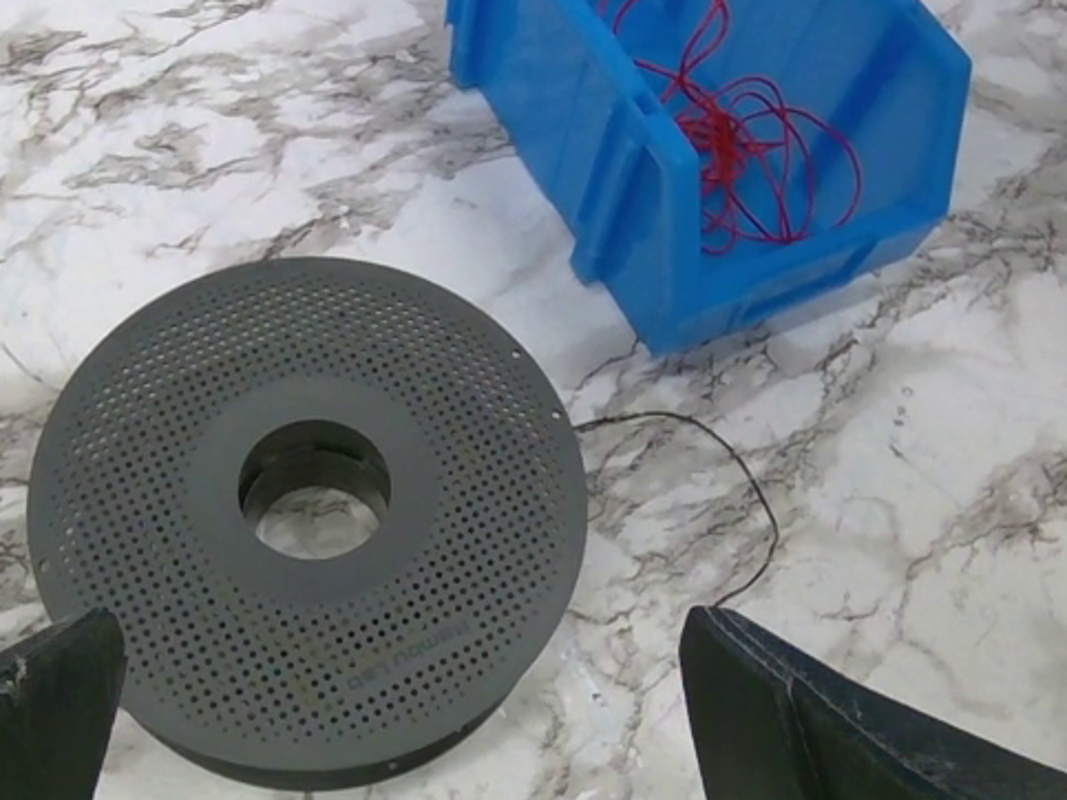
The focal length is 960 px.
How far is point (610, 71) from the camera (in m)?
0.377
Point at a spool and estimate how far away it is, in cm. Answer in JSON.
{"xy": [436, 564], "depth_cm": 33.8}
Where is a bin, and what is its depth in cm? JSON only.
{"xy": [613, 166], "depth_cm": 40.2}
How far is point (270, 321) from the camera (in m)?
0.369
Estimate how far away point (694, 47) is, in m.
0.524
